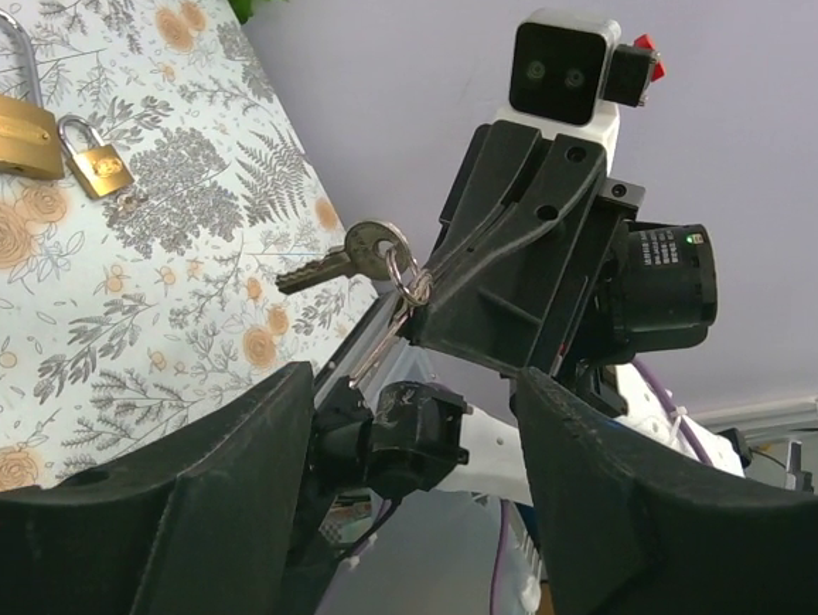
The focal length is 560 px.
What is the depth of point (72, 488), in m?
0.066
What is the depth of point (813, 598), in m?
0.042
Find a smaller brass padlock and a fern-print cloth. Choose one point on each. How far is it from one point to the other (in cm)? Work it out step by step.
Smaller brass padlock: pixel (99, 170), depth ≈ 38.9 cm
Fern-print cloth: pixel (132, 311), depth ≈ 39.5 cm
Difference in the image plane ≈ 10.1 cm
Depth difference = 39.5 - 38.9 = 0.6 cm
Straight-line distance = √(difference in the image plane² + depth difference²) = √(10.1² + 0.6²) = 10.1 cm
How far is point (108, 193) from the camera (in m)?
0.396
